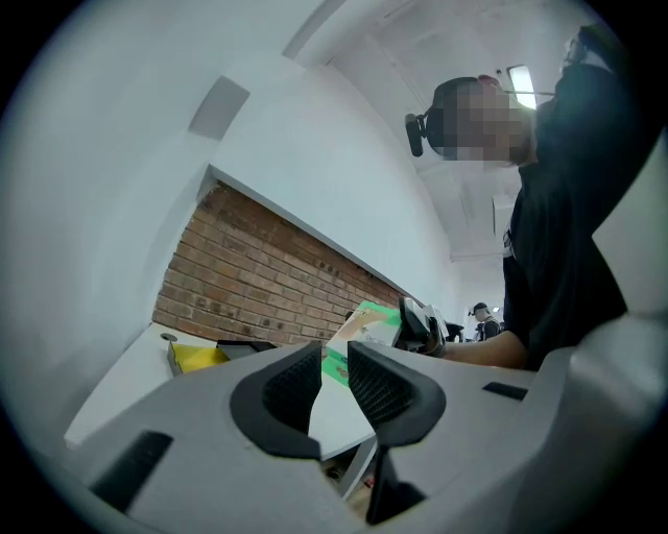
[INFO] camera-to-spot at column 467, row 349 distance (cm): 22
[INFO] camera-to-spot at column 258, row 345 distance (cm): 57
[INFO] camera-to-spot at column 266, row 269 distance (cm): 77
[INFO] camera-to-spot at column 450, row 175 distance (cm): 182
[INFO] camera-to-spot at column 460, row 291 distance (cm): 379
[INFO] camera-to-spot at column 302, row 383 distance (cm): 8
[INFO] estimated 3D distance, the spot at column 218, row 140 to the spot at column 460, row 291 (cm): 541
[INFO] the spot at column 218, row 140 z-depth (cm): 43
